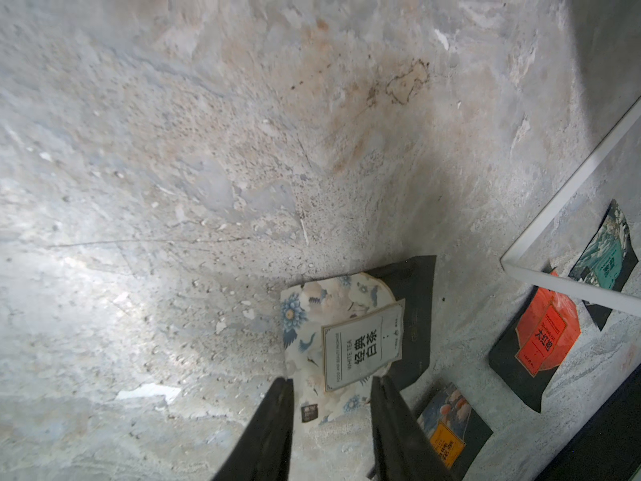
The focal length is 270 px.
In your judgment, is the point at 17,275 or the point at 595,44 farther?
the point at 595,44

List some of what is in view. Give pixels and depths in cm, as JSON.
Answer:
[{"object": "white tea bag", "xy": [351, 332], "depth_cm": 14.6}]

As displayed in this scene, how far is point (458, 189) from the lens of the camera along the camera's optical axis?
15.9cm

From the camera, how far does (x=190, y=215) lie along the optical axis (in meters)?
0.107

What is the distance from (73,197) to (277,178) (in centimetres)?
7.0

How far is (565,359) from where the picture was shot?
24.9 cm

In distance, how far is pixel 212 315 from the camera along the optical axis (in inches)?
4.65

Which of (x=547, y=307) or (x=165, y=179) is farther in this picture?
(x=547, y=307)

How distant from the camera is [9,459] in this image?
0.331 feet

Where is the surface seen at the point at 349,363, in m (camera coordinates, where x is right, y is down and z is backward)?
(0.016, 0.064, -0.151)

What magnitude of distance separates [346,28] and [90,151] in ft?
0.354

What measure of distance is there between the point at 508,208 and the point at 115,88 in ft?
0.709

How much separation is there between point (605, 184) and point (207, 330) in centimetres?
31.6

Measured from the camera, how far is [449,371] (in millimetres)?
189

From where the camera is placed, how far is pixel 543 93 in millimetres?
171

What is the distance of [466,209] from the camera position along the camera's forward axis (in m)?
0.165

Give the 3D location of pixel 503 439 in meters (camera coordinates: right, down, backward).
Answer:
(0.162, 0.164, -0.236)

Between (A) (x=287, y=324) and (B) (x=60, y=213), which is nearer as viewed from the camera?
(B) (x=60, y=213)
